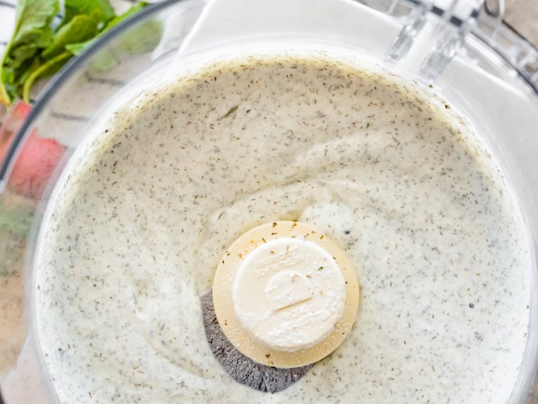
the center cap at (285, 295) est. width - 5.1cm.
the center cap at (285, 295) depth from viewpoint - 43.9cm.
